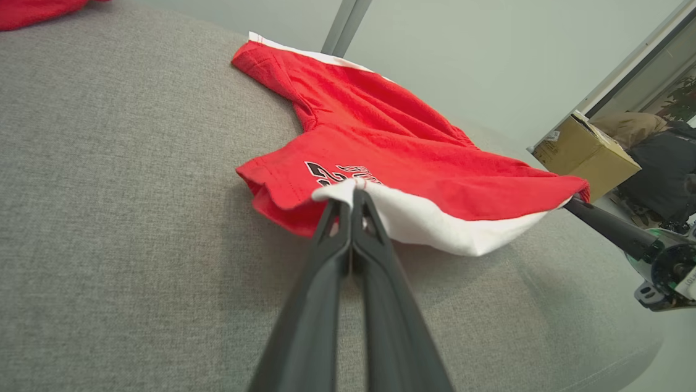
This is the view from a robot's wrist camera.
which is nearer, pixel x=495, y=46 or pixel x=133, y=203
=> pixel x=133, y=203
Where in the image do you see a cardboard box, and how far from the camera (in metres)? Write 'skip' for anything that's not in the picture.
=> x=586, y=153, 1.095m
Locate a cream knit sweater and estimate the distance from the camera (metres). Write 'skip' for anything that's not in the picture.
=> skip
